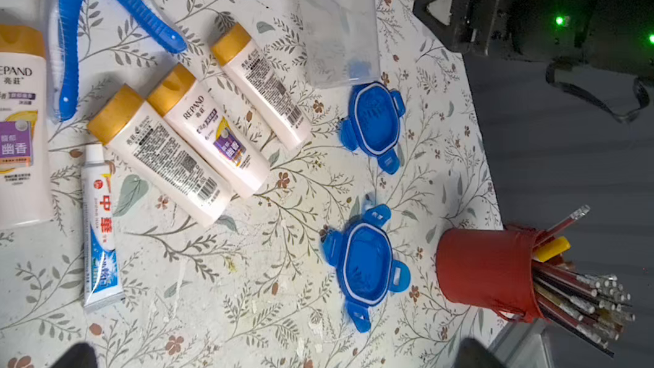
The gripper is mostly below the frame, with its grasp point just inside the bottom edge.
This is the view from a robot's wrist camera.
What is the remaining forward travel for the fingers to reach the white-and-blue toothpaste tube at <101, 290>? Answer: 14.3 cm
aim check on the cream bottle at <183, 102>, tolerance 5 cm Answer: no
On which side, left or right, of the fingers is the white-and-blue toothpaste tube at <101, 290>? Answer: left
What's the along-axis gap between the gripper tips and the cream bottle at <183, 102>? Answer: 23.4 cm
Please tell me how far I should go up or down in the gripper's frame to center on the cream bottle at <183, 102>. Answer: down 4.4 cm
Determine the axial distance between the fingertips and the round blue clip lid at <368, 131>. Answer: 36.8 cm
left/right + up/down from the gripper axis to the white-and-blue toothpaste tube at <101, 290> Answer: left 11.5 cm and down 13.4 cm
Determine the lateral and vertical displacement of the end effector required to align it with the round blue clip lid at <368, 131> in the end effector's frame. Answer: right 11.6 cm and down 13.8 cm
